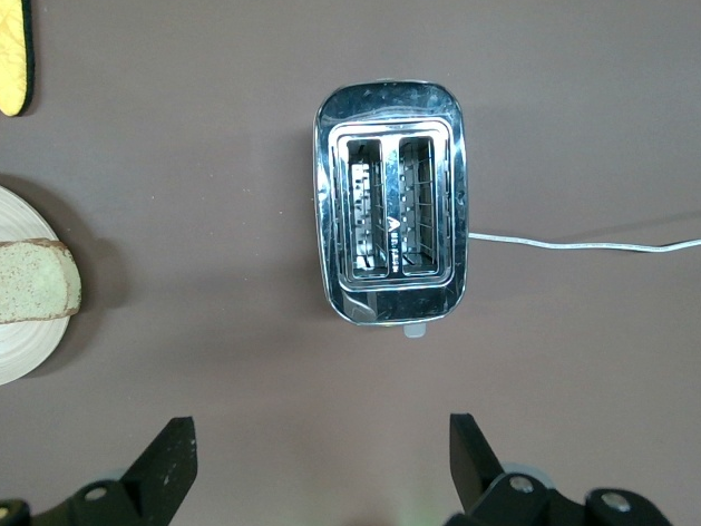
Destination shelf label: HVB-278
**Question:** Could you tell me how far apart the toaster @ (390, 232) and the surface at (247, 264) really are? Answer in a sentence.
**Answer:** They're about 268 millimeters apart.

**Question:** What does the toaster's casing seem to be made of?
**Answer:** Shiny metal

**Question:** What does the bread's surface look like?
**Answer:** The bread is pale and finely speckled, with a brown crust along its edge.

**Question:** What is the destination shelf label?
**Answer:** HVB-278

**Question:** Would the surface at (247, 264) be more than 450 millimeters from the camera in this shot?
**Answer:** Yes.

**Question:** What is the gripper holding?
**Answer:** Nothing

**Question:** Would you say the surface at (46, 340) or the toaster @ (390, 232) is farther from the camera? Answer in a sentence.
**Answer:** The surface at (46, 340) is further away.

